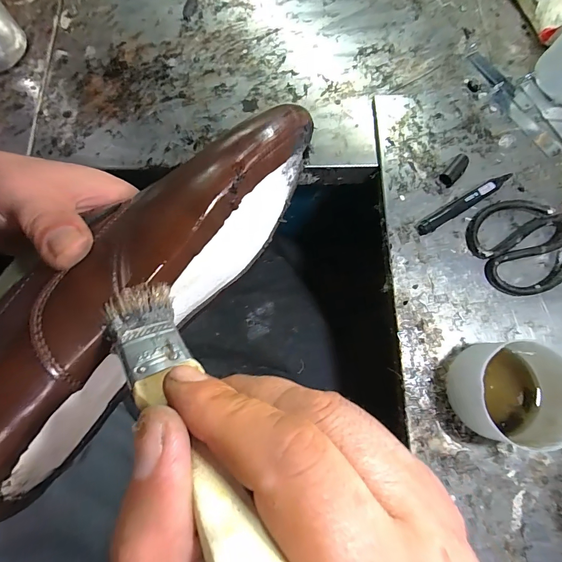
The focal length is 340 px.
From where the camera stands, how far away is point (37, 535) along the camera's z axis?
22.7 cm

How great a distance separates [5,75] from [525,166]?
66.6cm

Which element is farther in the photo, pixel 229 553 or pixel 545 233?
pixel 545 233

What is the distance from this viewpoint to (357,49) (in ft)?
1.512

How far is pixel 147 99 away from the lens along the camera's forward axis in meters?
0.441

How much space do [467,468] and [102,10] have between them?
72.4cm

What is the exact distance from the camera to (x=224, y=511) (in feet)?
0.276

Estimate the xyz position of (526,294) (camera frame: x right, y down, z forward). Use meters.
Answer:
(0.264, 0.015, 0.371)

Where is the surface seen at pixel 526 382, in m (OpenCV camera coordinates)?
(0.246, 0.102, 0.344)

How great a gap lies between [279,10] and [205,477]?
0.578 metres

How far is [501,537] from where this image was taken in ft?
1.056

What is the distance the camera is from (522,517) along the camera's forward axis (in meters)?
0.326

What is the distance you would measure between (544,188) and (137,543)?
503 millimetres

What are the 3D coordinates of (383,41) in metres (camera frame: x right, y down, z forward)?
(0.138, -0.324, 0.465)

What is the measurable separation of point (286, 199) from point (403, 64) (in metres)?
0.367

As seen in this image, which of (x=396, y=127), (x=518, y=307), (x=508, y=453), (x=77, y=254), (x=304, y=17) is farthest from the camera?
(x=304, y=17)

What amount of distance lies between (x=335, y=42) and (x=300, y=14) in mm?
68

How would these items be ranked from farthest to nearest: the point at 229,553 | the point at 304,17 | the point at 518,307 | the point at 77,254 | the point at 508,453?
the point at 304,17, the point at 518,307, the point at 508,453, the point at 77,254, the point at 229,553

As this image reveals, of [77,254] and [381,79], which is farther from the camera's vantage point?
[381,79]

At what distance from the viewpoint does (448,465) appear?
0.337 m

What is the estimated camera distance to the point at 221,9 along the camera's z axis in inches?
18.97

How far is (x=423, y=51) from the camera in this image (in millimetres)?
463

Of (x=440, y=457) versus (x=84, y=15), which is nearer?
(x=440, y=457)
